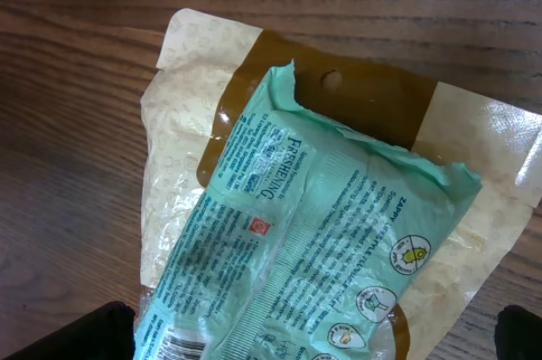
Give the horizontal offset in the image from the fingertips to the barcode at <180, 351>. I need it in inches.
That's 1.8 inches left.
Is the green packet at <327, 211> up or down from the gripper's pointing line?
It's up in the gripper's frame.
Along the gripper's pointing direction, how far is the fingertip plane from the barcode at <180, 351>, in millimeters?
Approx. 14 millimeters.
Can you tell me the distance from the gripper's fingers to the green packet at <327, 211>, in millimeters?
roughly 31 millimeters
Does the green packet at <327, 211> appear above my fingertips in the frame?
Yes.
